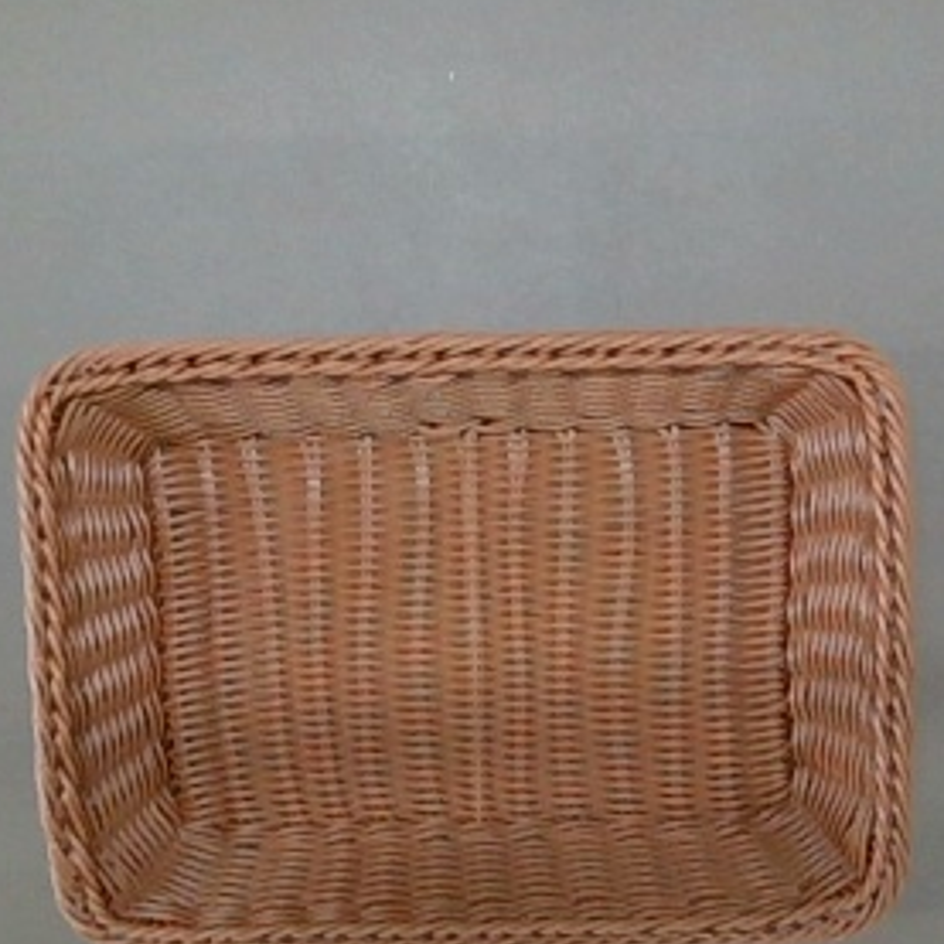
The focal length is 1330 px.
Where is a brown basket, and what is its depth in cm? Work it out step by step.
Location: (441, 642)
Endpoints: (31, 651), (907, 635)
Span in the image = √((907 - 31)² + (651 - 635)²) = 876 px
True span ≈ 34.1 cm
Distance = focal length × true span / span in the image = 1330 × 34.1 / 876 = 51.8 cm
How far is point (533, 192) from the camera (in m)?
0.558
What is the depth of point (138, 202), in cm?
55.9
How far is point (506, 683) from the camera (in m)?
0.574
